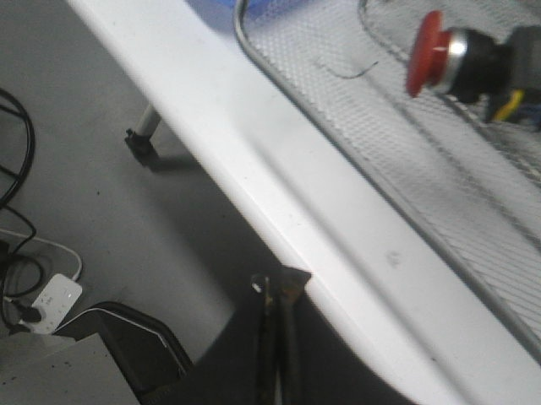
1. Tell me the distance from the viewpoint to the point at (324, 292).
25.0 cm
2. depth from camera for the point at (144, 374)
78.4 cm
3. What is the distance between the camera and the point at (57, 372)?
61.9 cm
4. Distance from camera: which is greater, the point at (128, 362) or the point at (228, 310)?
the point at (228, 310)
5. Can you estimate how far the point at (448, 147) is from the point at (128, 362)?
71.1 cm
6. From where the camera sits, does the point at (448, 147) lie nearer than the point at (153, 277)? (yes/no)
yes
